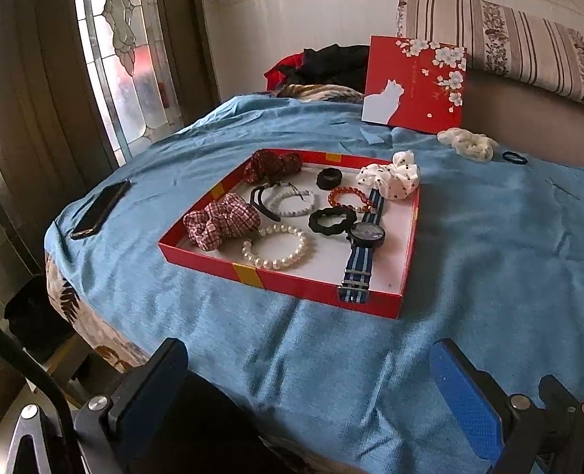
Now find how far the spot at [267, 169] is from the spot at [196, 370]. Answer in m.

0.282 m

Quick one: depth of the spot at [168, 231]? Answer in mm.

313 mm

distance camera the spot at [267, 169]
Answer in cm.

40.2 cm

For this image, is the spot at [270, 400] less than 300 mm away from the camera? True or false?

True

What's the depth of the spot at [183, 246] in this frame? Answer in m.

0.330 m

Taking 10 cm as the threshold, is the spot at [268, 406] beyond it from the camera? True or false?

True

